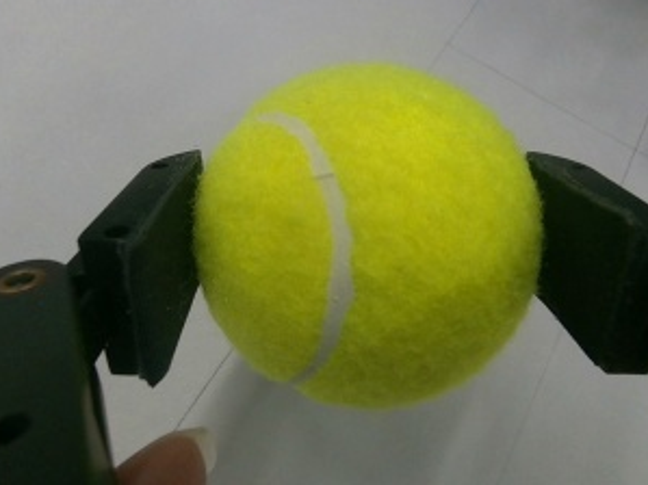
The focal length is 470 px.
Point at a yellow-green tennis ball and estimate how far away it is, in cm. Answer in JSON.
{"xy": [367, 219], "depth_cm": 8.0}
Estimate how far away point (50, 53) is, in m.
0.187
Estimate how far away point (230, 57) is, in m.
0.196
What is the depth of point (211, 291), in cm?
9.5
